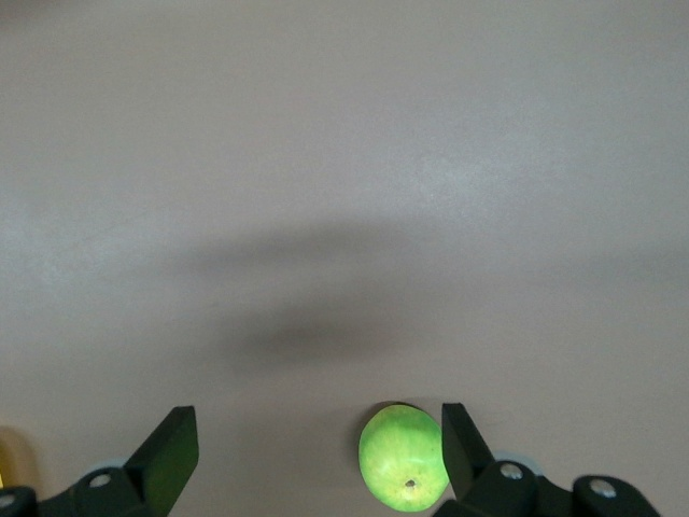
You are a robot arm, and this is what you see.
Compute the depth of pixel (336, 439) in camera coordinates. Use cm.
40.6 centimeters
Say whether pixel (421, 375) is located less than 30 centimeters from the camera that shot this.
no
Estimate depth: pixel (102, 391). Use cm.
42.0 centimeters
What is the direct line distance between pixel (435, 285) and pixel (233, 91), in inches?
10.0 inches
